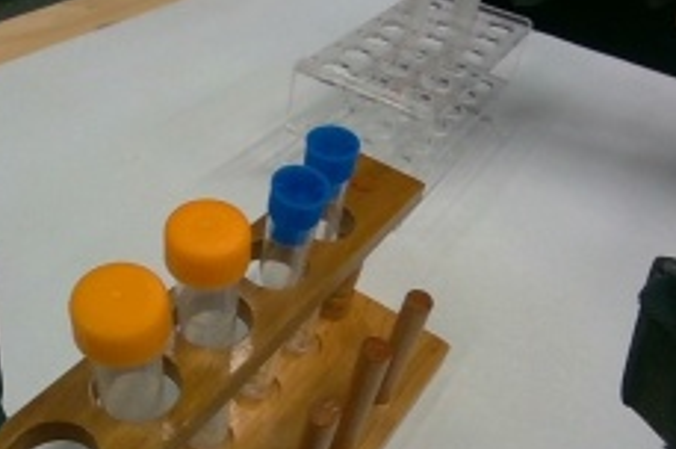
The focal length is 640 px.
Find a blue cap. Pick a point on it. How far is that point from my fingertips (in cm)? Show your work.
Where the fingertips would meet: at (305, 297), depth ≈ 11.4 cm
Blue cap: at (299, 193), depth ≈ 18.0 cm
Ahead = object depth - fingertip depth = 18.0 - 11.4 = 6.6 cm
Right of the fingertips ≈ 0.4 cm
Down from the fingertips ≈ -2.5 cm
Distance = sqrt(ahead^2 + right^2 + down^2) = sqrt(6.6^2 + 0.4^2 + (-2.5)^2) = 7.1 cm
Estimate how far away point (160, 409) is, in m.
0.16
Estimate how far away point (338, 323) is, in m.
0.28
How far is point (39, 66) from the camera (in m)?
0.46
